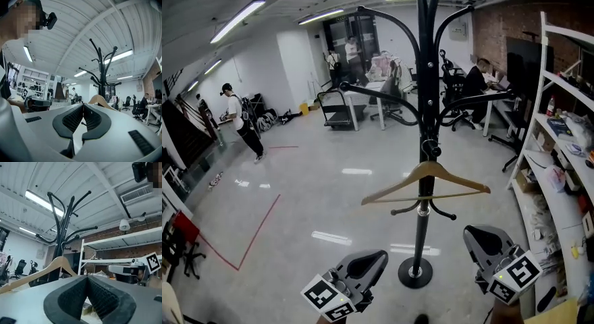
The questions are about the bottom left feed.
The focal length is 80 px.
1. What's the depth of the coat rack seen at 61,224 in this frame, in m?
about 0.419 m
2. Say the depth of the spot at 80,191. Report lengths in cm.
about 156.3 cm
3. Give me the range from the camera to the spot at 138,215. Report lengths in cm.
about 153.3 cm
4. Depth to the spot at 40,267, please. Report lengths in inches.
about 189.7 in
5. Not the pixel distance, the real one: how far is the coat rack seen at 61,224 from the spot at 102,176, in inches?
about 49.7 in
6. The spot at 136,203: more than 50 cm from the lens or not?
yes
